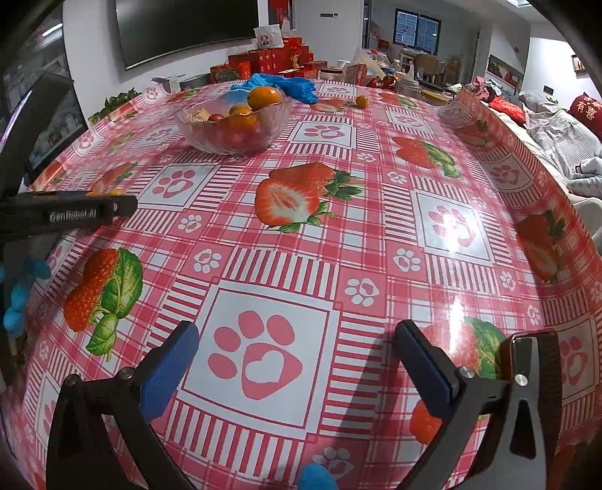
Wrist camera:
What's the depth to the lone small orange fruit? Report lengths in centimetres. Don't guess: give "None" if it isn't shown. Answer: roughly 29.7 centimetres
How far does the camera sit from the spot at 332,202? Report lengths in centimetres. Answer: roughly 16.7 centimetres
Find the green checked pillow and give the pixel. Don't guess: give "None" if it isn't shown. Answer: None
